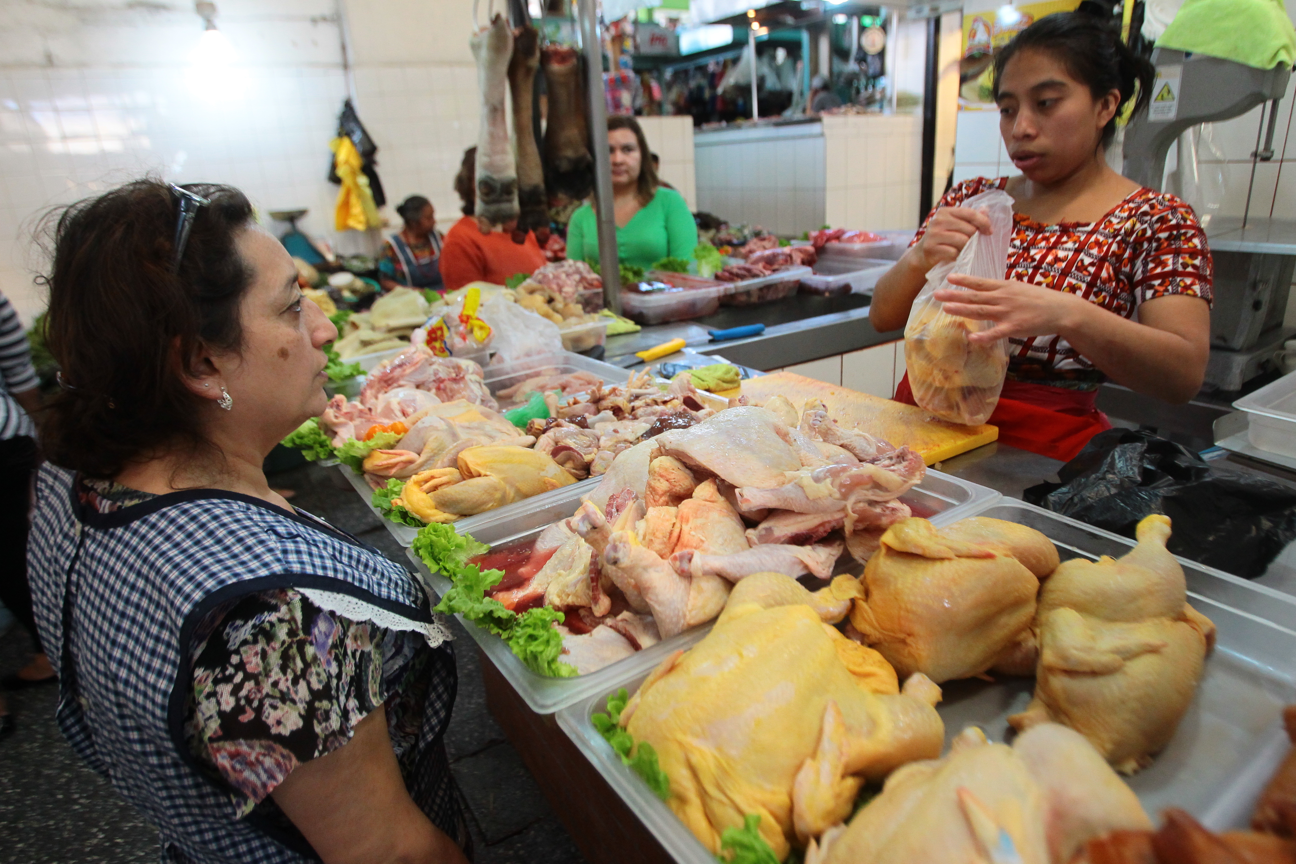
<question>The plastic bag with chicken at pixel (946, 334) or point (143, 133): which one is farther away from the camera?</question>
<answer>point (143, 133)</answer>
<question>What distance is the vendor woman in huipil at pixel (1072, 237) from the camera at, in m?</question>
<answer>1.36 meters</answer>
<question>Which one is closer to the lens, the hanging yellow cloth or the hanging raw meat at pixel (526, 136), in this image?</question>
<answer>the hanging raw meat</answer>
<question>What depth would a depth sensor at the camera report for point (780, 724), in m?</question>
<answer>0.69 meters</answer>
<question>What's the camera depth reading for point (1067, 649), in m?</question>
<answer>0.73 meters</answer>
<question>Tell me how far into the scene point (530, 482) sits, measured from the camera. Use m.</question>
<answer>1.21 meters</answer>
